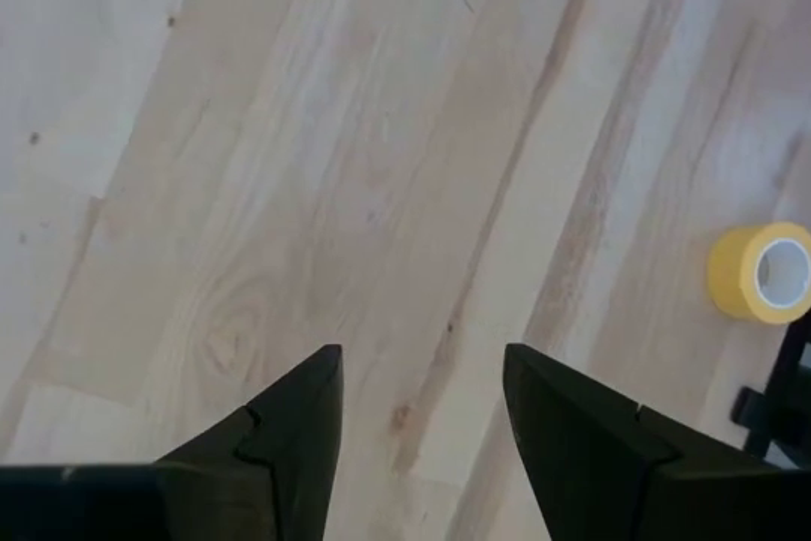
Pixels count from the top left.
The forward offset of the yellow tape roll from the gripper's fingertips along the approach axis is 18.3 cm.
In this image, the yellow tape roll sits on the gripper's right.
